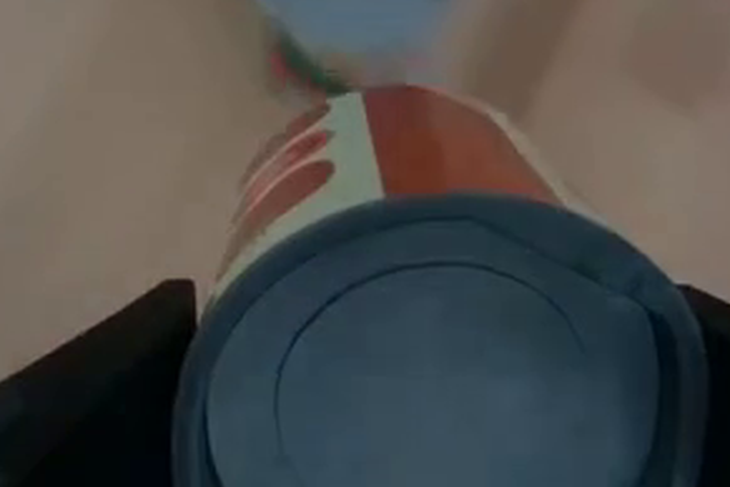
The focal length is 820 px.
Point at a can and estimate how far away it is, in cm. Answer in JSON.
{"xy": [427, 370], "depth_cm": 9.4}
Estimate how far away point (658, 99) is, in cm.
36.2
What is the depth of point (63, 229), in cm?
26.6
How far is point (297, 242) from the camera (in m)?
0.085
